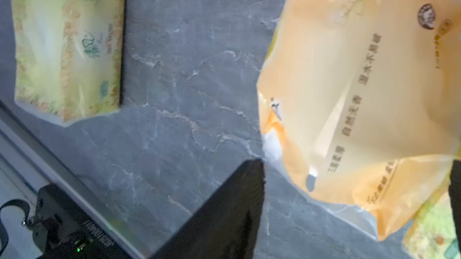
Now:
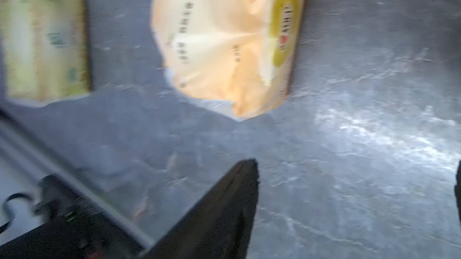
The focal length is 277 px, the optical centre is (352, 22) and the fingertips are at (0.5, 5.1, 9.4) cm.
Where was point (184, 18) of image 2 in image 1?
[349, 115]
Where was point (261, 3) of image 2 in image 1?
[454, 113]
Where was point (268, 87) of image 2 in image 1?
[409, 209]
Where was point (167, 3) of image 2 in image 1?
[298, 74]
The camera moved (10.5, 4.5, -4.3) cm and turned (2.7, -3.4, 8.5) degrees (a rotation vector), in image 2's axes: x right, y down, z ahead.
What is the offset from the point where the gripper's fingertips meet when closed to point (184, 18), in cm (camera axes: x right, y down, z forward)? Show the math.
In image 1: (349, 115)
Lens distortion: small
With the camera's turn undone = (349, 115) rotated by (-2.7, 3.4, -8.5) degrees = (381, 128)
Shift in x = 381 − 184 = 197 px
Pixels from centre = 381 − 352 = 29 px
Depth = (focal length × move right − pixels from centre × move ahead) / shift = (277 × 10.5 − 29 × (-4.3)) / 197 = (2908.5 − (-124.7)) / 197 = 3033.2 / 197 = 15.4 cm
Right of the camera = (x − centre x) × depth / focal length = (184 − 352) × 15.4 / 277 = -9.3 cm
Down from the camera = (y − centre y) × depth / focal length = (18 − 22) × 15.4 / 277 = -0.2 cm
From the fingertips = (right, down, depth) − fingertips = (-9.3, -0.2, 15.4) − (0.5, 5.1, 9.4) = (-9.8, -5.3, 6.0) cm
Between the fingers? no
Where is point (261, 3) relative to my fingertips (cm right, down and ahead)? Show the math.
In image 1: (454, 113)
Lens distortion: small
With the camera's turn undone = (454, 113) rotated by (-2.7, 3.4, -8.5) degrees = (489, 112)
Shift in x = 489 − 261 = 228 px
Pixels from centre = 489 − 352 = 137 px
Depth = (focal length × move right − pixels from centre × move ahead) / shift = (277 × 10.5 − 137 × (-4.3)) / 228 = (2908.5 − (-589.1)) / 228 = 3497.6 / 228 = 15.3 cm
Right of the camera = (x − centre x) × depth / focal length = (261 − 352) × 15.3 / 277 = -5.0 cm
Down from the camera = (y − centre y) × depth / focal length = (3 − 22) × 15.3 / 277 = -1.0 cm
From the fingertips = (right, down, depth) − fingertips = (-5.0, -1.0, 15.3) − (0.5, 5.1, 9.4) = (-5.5, -6.1, 5.9) cm
Between the fingers? no
